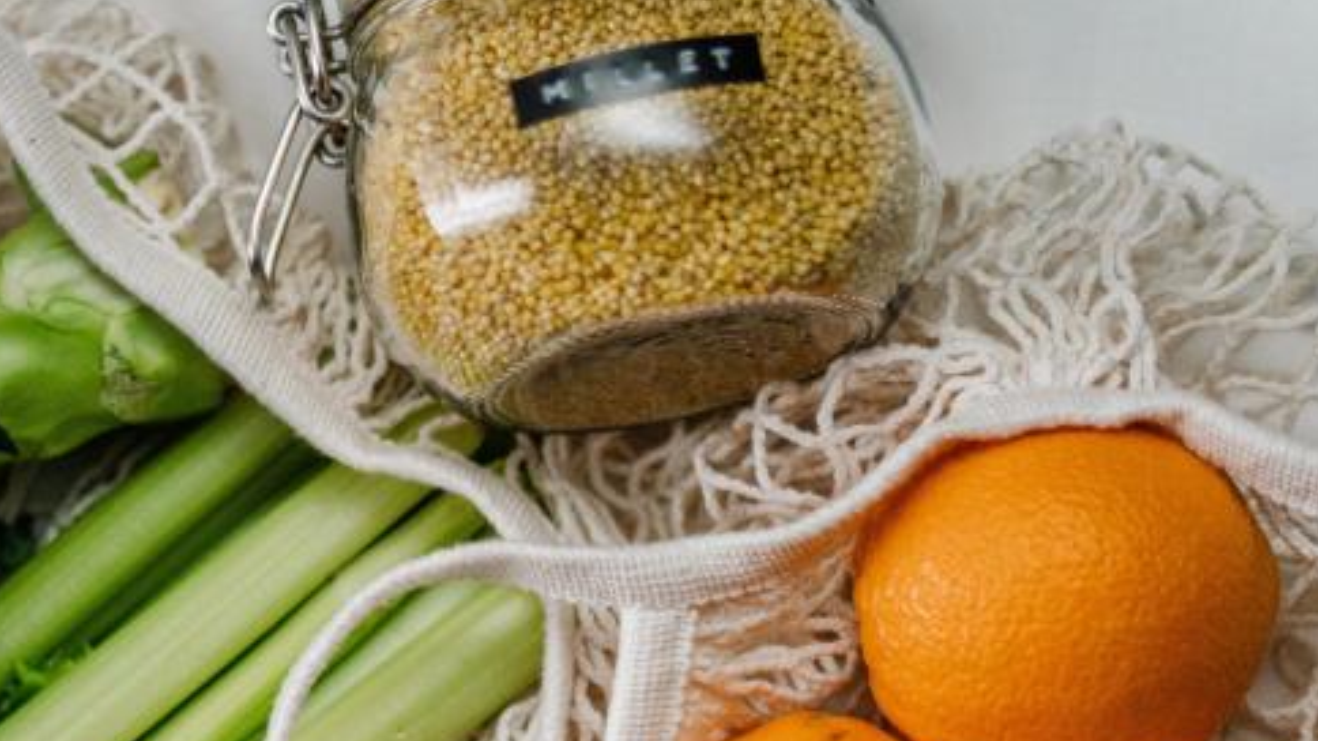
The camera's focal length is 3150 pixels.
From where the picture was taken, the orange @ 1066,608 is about 0.56 m away.
